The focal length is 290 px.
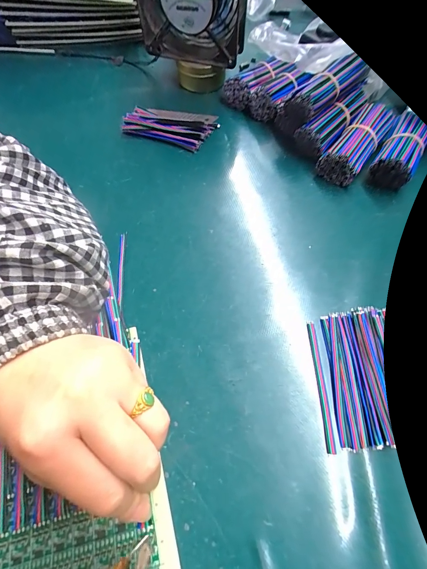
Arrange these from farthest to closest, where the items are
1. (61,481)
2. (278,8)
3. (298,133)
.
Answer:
1. (278,8)
2. (298,133)
3. (61,481)

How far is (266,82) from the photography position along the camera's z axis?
13.07 inches

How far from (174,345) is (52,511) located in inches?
5.06

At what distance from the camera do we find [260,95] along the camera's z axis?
33.0 cm

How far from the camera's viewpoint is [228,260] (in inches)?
10.87

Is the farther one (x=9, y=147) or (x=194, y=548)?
(x=9, y=147)

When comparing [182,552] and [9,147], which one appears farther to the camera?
[9,147]

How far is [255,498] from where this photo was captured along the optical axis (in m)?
0.195

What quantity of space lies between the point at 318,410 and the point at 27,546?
204mm

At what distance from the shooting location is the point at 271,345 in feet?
0.785

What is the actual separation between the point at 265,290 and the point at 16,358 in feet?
0.620

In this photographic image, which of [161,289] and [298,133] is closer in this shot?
[161,289]

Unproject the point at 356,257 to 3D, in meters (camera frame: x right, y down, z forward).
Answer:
(0.135, -0.026, 0.275)

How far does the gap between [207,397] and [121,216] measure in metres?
0.196

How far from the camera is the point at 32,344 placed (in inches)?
6.48

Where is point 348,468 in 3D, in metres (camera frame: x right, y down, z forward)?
(0.093, 0.127, 0.201)

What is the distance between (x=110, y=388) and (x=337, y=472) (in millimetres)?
166

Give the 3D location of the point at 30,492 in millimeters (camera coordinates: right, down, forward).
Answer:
(-117, 134, 186)

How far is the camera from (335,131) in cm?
31.0

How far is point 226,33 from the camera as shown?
14.00 inches

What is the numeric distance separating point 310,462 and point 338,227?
0.687 feet

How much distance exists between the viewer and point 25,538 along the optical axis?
0.570ft

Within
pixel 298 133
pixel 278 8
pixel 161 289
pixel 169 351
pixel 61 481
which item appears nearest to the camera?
pixel 61 481
